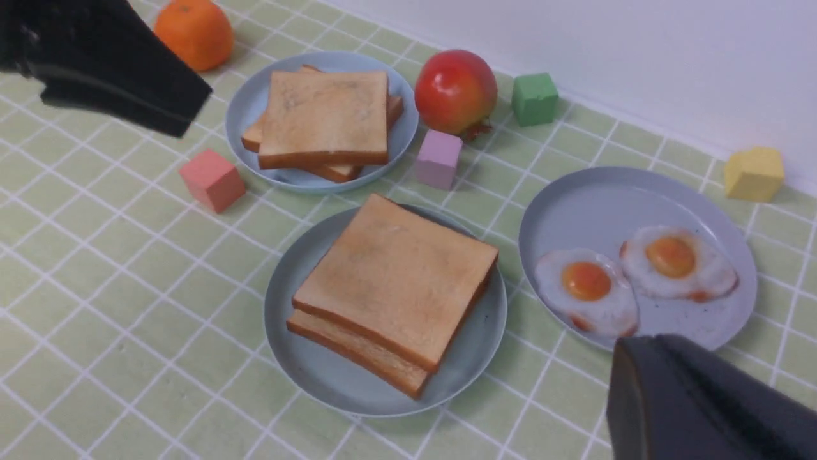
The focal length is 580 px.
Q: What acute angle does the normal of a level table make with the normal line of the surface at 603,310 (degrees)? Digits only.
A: 7
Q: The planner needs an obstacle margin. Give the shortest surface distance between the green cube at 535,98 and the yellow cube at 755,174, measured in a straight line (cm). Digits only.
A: 16.0
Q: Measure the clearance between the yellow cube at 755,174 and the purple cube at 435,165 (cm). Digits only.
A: 23.7
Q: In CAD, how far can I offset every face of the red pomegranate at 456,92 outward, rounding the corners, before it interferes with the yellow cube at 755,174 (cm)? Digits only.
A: 21.2
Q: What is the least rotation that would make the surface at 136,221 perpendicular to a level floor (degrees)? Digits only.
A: 90
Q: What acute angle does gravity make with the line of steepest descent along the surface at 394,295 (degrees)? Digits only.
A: 87
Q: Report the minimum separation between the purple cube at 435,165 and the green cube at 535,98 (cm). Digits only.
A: 8.4
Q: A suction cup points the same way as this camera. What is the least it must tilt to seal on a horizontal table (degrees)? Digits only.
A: 36
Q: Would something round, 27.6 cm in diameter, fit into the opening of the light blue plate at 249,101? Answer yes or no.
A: no
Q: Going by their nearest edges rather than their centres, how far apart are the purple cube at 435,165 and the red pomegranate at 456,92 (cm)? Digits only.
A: 1.1
